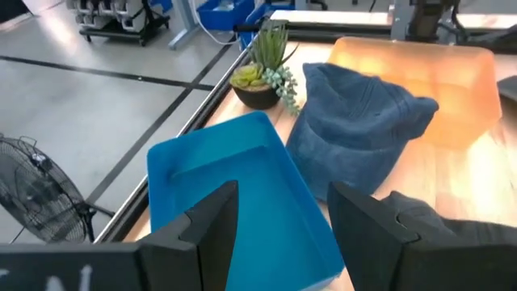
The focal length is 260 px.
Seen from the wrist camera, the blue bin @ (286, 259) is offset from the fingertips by 0.020 metres right.
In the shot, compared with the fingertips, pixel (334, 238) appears lower.
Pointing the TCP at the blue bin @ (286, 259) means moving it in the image down.
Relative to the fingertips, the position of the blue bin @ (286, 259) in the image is lower.
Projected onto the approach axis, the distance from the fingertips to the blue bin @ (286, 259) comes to 0.156 metres.
